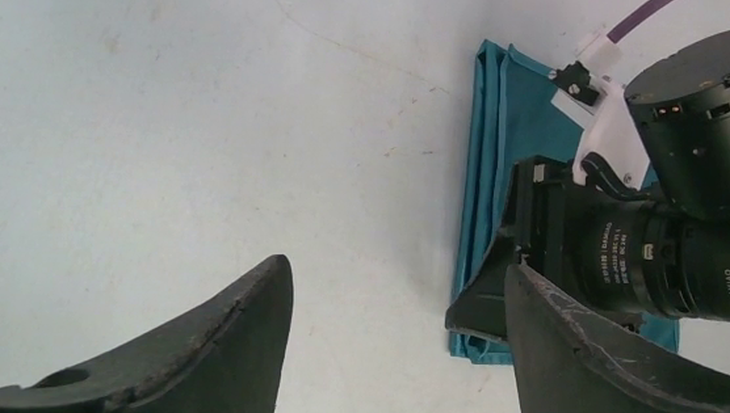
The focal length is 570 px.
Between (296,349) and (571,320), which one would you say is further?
(296,349)

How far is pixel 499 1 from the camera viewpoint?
44.7cm

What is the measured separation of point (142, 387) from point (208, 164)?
0.27 m

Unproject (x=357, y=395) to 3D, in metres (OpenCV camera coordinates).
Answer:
(-0.004, 0.116, 0.346)

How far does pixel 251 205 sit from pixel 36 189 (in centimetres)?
10.7

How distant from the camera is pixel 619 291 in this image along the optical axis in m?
0.26

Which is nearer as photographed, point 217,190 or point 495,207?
point 217,190

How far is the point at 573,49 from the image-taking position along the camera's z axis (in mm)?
478

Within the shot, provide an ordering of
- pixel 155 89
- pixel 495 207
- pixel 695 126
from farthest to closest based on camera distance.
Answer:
pixel 495 207 > pixel 155 89 > pixel 695 126

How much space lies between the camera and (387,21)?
39.6 cm

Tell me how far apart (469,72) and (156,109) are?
22.4cm

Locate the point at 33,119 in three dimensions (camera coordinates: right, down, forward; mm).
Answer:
(-165, -43, 292)

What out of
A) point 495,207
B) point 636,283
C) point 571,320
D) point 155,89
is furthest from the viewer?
point 495,207

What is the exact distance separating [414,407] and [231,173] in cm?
18.7

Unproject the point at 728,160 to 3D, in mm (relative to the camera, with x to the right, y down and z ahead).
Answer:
(125, -16, 186)

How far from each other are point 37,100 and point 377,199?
0.20 metres

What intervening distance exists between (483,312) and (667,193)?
0.14 metres

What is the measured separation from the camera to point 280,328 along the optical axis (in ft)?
0.45

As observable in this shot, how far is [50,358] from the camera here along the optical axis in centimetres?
28.0

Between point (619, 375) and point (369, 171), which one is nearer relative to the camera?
point (619, 375)

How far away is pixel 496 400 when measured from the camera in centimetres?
39.1

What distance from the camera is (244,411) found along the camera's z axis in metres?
0.11

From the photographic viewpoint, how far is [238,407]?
0.342 ft
